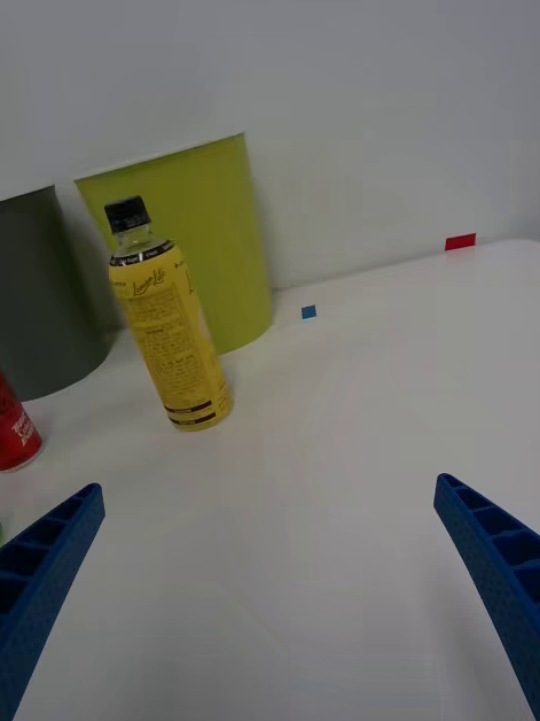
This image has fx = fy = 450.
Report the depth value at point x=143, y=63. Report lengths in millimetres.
537 mm
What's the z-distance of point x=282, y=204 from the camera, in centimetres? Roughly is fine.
63 cm
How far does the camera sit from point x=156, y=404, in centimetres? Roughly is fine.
48 cm
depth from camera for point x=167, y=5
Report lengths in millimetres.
509 mm
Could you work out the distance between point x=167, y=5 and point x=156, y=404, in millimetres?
453 mm
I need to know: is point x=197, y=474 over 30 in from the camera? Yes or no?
No
